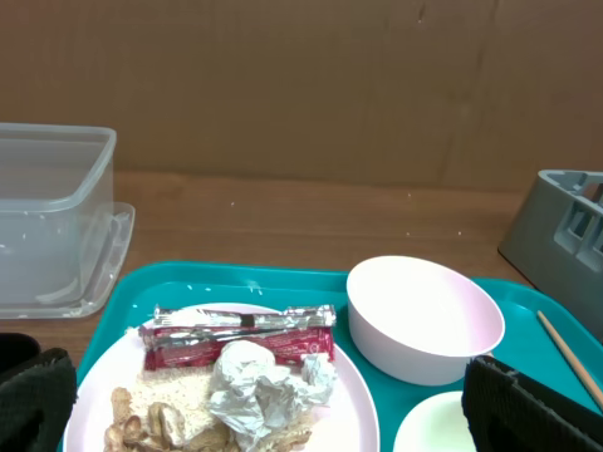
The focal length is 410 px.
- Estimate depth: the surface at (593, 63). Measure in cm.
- About 60.0cm
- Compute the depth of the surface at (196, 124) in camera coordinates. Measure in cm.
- About 56.8cm
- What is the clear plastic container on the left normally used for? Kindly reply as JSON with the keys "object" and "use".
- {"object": "clear plastic container", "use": "storing things such as food"}
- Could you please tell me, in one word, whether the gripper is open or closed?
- Open
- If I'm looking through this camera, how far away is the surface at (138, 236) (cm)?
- About 43.5cm
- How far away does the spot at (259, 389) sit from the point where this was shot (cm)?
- About 22.9cm
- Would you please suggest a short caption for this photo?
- Food scraps and wrappers on a tray
